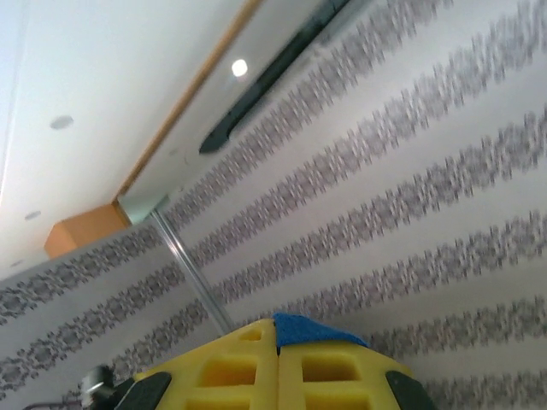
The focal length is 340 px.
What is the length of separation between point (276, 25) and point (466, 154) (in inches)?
98.45

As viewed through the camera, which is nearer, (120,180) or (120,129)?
(120,129)

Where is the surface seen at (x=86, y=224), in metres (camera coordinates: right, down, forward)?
(-2.117, 0.177, 3.780)

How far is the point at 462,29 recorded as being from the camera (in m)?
0.484

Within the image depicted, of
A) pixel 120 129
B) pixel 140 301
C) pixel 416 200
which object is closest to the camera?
pixel 416 200

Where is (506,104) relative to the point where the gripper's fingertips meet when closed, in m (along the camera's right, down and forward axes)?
(0.338, -0.187, 0.390)

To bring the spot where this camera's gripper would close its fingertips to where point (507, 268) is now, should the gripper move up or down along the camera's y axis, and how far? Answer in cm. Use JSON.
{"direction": "down", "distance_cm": 6.5}

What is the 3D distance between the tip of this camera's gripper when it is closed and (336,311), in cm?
75.3

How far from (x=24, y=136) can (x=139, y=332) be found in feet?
5.818

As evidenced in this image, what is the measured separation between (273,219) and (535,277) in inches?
20.21

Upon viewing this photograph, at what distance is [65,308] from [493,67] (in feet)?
3.217

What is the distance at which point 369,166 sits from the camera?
2.090 feet

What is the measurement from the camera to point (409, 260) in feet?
2.142

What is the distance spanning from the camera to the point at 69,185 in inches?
116.63

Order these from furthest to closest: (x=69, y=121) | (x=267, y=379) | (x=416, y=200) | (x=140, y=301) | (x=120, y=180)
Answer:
(x=120, y=180), (x=69, y=121), (x=140, y=301), (x=416, y=200), (x=267, y=379)

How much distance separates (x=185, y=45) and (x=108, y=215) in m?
2.543

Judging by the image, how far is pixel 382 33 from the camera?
0.548 metres

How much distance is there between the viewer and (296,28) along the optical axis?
2865mm

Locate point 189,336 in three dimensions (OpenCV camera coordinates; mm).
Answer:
(-244, 371, 967)

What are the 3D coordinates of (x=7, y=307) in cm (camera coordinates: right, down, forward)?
(-58.2, 21.7, 72.6)

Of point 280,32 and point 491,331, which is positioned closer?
point 491,331

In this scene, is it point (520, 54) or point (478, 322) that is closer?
point (520, 54)

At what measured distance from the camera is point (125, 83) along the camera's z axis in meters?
2.167

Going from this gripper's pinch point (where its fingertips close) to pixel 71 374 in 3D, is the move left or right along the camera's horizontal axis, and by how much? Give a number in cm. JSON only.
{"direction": "left", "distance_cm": 46.0}

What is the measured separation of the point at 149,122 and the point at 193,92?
1.508 feet

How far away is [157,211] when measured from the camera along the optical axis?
1049mm

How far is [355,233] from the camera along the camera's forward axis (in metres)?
0.702
